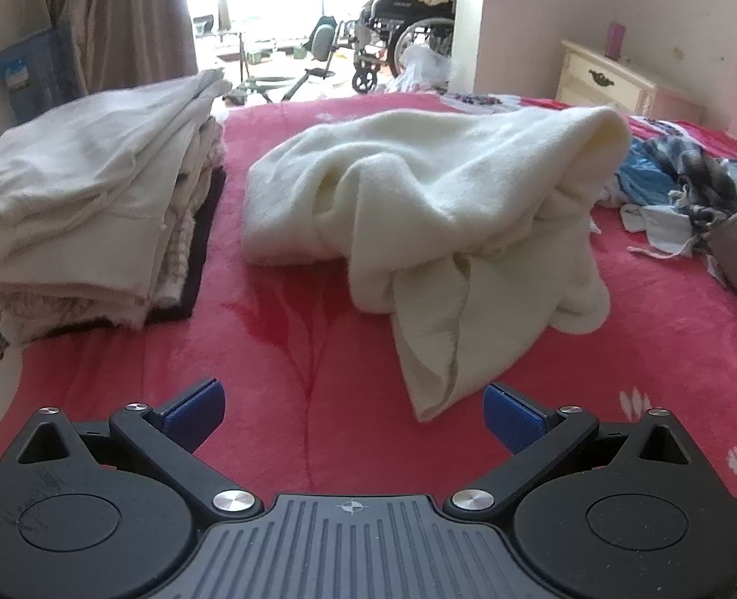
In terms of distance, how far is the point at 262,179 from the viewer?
0.407 metres

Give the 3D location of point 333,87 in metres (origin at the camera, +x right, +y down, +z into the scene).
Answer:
(-0.186, -1.180, 2.053)

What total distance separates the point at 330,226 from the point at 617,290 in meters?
0.313

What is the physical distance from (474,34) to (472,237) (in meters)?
1.638

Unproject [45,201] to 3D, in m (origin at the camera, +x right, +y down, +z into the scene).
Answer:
(-0.232, -0.069, 0.218)

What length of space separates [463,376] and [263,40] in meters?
3.075

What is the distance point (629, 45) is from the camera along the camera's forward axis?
1.297 m

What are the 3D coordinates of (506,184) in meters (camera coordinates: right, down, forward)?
(0.106, -0.088, 0.293)

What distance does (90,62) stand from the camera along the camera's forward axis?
1071 mm

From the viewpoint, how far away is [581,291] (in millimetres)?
360

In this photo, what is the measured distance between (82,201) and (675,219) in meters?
0.678

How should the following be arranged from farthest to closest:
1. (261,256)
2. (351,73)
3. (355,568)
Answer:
(351,73), (261,256), (355,568)

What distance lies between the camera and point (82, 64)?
40.72 inches

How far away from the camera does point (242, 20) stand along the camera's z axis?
5.372 ft

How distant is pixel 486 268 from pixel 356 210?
11.5 cm

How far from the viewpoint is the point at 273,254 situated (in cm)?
37.1

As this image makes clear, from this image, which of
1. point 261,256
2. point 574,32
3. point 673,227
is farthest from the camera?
point 574,32

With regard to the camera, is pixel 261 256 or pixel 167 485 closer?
pixel 167 485

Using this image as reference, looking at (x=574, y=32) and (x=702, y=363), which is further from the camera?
(x=574, y=32)

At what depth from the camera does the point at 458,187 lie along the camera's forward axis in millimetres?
311

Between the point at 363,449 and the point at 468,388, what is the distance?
0.289ft

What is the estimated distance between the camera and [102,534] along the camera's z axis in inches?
1.82
